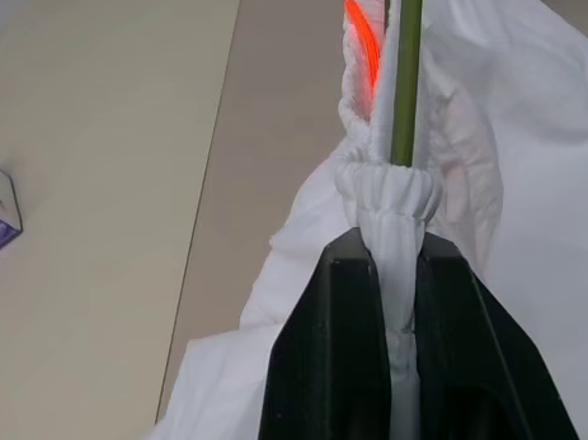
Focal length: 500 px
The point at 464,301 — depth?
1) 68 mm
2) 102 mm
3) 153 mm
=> 1
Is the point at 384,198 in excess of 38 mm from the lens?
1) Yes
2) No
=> 1
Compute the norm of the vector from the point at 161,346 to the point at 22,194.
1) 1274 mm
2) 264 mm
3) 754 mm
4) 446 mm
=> 2
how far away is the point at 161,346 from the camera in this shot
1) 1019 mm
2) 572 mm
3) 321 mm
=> 3
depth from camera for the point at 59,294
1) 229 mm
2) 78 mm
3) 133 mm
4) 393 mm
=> 4
